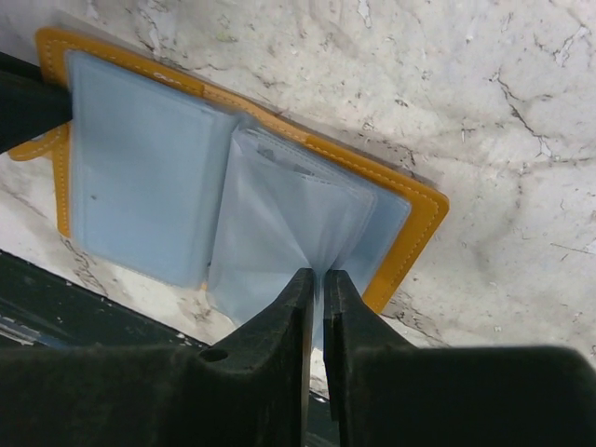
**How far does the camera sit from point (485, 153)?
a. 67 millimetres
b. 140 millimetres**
b

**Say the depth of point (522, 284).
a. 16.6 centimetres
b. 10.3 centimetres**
a

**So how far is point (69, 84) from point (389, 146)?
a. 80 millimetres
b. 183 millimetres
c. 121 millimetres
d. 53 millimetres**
c

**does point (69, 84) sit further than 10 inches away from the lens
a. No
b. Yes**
a

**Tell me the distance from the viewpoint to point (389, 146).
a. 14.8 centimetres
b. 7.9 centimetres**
a

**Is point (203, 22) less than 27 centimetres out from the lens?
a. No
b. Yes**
b

